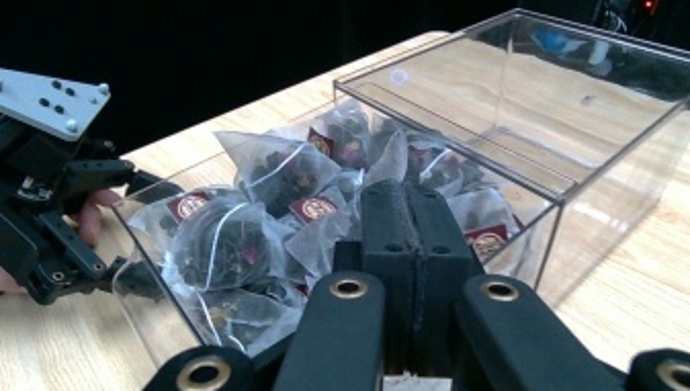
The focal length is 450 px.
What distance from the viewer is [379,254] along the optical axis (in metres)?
0.08

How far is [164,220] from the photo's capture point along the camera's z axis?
0.22m

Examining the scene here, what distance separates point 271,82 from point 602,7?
1.19 m

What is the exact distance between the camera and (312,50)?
49.81 inches

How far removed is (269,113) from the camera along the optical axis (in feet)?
1.54

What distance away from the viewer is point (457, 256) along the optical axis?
0.263 ft

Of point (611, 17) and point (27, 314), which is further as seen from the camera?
point (611, 17)

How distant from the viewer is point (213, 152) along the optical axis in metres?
0.42

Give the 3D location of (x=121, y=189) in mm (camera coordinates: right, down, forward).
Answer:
(-173, -5, 352)

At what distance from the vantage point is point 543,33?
0.34 m

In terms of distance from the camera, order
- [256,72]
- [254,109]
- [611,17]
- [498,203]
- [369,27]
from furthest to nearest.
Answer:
[611,17]
[369,27]
[256,72]
[254,109]
[498,203]

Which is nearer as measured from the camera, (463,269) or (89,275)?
(463,269)

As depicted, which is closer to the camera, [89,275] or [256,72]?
[89,275]

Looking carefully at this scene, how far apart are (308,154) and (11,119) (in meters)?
0.16

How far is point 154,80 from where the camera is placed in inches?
41.11

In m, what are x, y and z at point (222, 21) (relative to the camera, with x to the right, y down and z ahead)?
(-0.291, -0.414, 1.076)

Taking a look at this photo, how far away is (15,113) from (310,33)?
1.09 m

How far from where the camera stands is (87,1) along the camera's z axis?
0.90 meters

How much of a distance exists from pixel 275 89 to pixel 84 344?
41.57 inches

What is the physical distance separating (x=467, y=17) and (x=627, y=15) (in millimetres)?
687

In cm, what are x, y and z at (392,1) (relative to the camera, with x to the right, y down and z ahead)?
(14.2, -58.2, 133.7)

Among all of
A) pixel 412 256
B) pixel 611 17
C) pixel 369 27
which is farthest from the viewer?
pixel 611 17
